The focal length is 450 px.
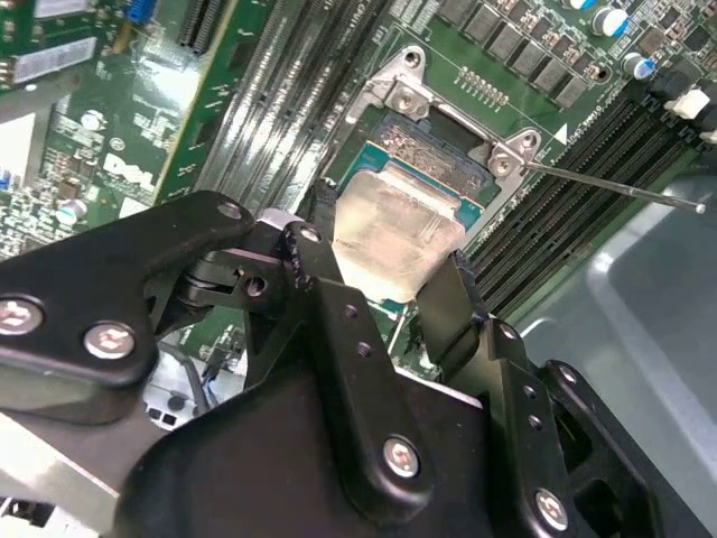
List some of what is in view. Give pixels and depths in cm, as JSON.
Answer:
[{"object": "small flat square cpu", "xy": [398, 235], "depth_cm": 14.5}]

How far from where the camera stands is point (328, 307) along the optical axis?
0.276 feet

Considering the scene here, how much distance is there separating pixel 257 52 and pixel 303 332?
11.2cm

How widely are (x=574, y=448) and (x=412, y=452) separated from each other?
0.187 ft

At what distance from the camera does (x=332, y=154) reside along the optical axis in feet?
0.579

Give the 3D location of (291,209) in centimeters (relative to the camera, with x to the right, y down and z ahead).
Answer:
(-2.8, -2.5, 19.1)

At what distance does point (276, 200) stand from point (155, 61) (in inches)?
2.63

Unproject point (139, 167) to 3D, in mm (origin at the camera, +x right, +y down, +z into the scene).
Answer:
(-90, -41, 183)

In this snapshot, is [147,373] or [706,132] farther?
[706,132]

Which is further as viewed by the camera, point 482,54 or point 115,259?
point 482,54

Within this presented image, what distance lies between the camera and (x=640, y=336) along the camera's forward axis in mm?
168

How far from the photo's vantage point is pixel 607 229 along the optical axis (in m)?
0.194

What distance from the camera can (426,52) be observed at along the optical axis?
15.5cm

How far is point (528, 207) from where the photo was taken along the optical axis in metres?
0.187

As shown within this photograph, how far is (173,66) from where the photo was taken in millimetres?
160

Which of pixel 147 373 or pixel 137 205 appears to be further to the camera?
pixel 137 205

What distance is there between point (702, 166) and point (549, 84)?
7.5cm

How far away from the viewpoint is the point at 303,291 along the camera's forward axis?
3.67 inches
